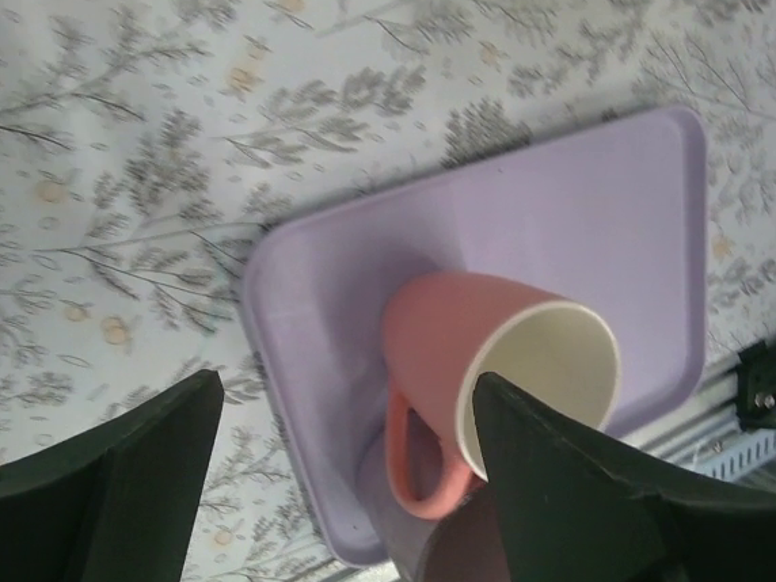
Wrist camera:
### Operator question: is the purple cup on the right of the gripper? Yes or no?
yes

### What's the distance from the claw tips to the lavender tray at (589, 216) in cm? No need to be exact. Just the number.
24

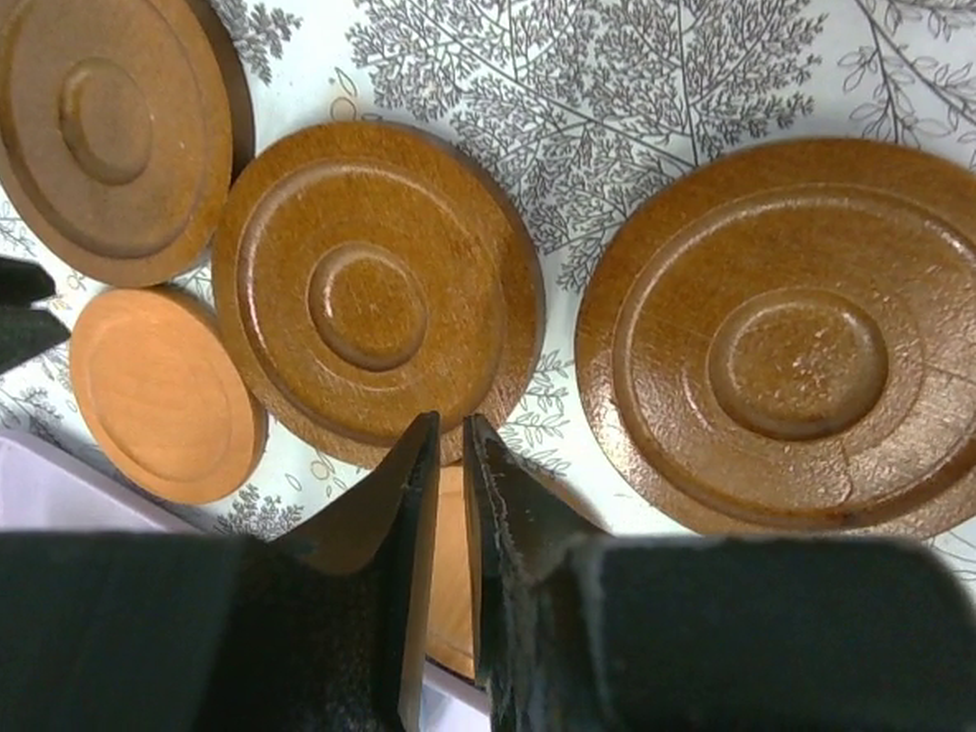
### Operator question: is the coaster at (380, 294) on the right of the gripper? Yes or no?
no

